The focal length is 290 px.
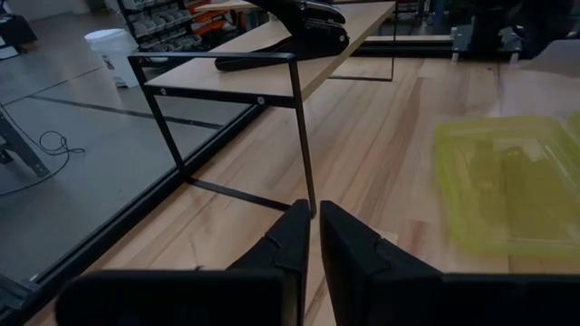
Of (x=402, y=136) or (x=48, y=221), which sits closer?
(x=402, y=136)

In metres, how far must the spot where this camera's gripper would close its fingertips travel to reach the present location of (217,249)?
0.247

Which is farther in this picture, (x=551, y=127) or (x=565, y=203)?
(x=551, y=127)

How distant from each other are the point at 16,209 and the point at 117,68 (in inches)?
65.48

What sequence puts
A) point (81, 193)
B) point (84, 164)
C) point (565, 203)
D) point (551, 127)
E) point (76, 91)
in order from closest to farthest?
1. point (565, 203)
2. point (551, 127)
3. point (81, 193)
4. point (84, 164)
5. point (76, 91)

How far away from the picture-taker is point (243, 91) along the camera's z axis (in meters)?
0.273

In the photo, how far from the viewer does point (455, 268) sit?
10.56 inches

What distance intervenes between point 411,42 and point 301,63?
0.550 metres

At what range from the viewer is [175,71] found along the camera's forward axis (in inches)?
13.70

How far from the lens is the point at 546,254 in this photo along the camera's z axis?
264 millimetres

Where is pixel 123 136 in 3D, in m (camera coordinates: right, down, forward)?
(-1.236, -0.214, 2.137)

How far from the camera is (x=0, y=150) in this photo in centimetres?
189.8

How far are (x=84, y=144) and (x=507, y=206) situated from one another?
253.2 centimetres

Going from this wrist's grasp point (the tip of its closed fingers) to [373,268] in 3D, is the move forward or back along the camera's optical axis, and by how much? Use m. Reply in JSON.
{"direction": "back", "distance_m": 0.050}

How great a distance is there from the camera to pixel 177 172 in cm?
43.0

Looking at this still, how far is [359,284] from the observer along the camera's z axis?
0.215ft

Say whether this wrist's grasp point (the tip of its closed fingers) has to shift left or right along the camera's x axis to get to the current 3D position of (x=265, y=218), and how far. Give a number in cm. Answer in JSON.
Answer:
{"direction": "left", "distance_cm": 4.3}

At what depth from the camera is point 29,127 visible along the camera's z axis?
2.500 metres

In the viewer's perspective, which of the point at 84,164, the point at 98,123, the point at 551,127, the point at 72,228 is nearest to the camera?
the point at 551,127

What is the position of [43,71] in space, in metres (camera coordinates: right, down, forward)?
(-2.825, -1.061, 3.289)

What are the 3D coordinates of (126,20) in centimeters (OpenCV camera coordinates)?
(-157.0, -137.4, 274.8)

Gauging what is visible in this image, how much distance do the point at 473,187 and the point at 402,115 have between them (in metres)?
0.190

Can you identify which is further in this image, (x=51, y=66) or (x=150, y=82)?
(x=51, y=66)

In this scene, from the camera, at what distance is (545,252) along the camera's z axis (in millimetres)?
265

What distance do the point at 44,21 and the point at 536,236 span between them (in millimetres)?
5379

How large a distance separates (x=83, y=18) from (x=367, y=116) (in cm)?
490.9

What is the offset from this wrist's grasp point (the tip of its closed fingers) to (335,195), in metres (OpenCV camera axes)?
(0.044, 0.018, 0.256)
